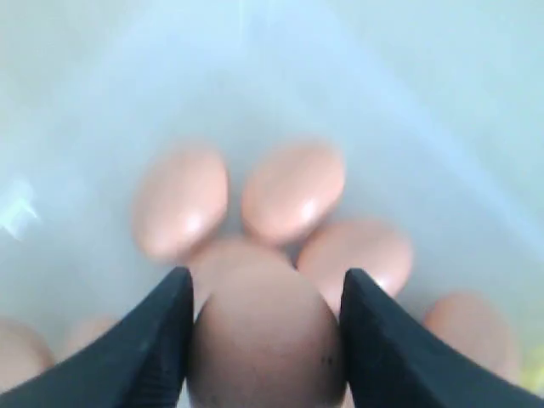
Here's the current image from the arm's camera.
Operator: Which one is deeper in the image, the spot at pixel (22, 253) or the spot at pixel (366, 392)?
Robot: spot at pixel (22, 253)
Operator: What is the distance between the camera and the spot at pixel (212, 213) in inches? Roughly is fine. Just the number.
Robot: 8
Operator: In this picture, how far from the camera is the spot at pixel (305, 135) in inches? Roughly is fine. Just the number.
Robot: 9
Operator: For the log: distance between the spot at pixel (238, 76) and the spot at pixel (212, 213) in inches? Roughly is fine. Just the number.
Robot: 3
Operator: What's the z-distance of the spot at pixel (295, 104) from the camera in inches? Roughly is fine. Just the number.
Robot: 10
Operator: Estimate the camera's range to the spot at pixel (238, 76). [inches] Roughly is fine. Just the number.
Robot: 10
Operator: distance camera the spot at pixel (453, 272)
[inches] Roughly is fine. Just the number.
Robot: 9
